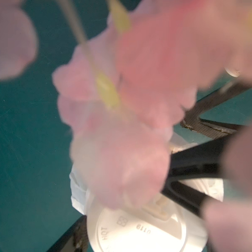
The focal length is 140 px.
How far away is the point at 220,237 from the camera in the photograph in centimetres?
6.3

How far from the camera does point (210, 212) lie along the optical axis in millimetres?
69

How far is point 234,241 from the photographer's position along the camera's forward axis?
0.054 metres

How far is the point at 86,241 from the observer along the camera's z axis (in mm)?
87

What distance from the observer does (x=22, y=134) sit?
309 mm

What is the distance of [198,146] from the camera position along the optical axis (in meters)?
0.070
